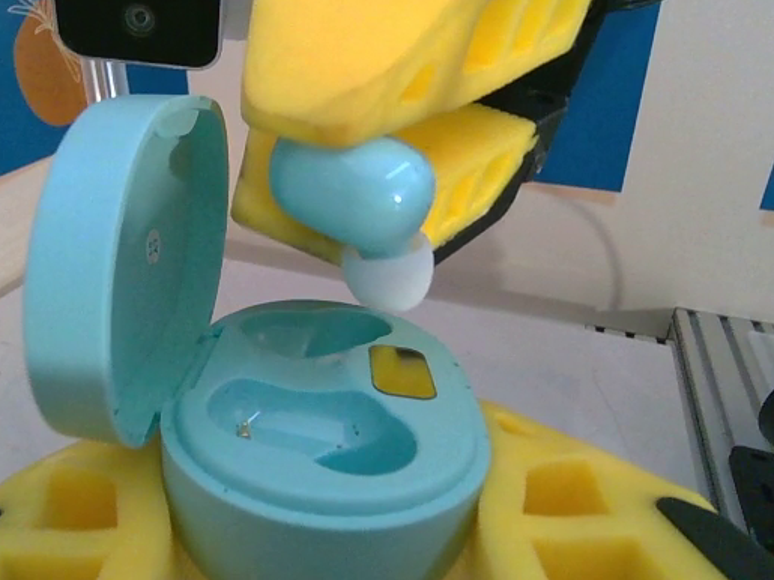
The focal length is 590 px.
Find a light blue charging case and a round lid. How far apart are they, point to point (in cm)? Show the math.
Light blue charging case: pixel (305, 475), depth ≈ 6.5 cm
Round lid: pixel (125, 259), depth ≈ 6.9 cm
Offset in the image plane ≈ 3.2 cm
Depth offset = 6.9 − 6.5 = 0.4 cm
Total distance = √(offset in the image plane² + depth offset²) = √(3.2² + 0.4²) = 3.2 cm
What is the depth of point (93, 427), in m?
0.07
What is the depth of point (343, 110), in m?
0.07
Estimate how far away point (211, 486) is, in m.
0.07
